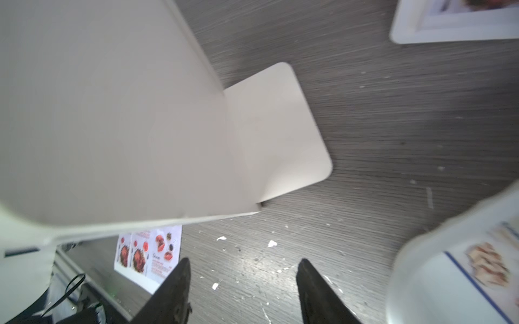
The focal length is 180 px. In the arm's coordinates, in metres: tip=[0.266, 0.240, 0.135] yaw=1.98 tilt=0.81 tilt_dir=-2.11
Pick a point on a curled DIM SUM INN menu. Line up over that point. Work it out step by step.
Curled DIM SUM INN menu: pixel (148, 250)
Spot straight below the gripper: (308, 231)
Offset right in the image ≈ -0.277 m
Offset up in the image ≈ -0.055 m
Image right, in the arm's axes = (cos(yaw), sin(yaw)) = (cos(1.98), sin(1.98)) = (-0.398, 0.917)
Image up, in the arm's axes = (-sin(yaw), cos(yaw)) = (-0.917, -0.398)
Move = offset right × image right + offset up × image up = -0.277 × (-0.398, 0.917) + (-0.055) × (-0.917, -0.398) = (0.161, -0.232) m
New position = tip + move = (0.266, 0.240) + (0.161, -0.232) = (0.427, 0.008) m
Length of the move = √(0.161² + (-0.232)²) = 0.282 m
Lined up before moving (within 0.02 m)? 0.282 ≥ 0.02, so no
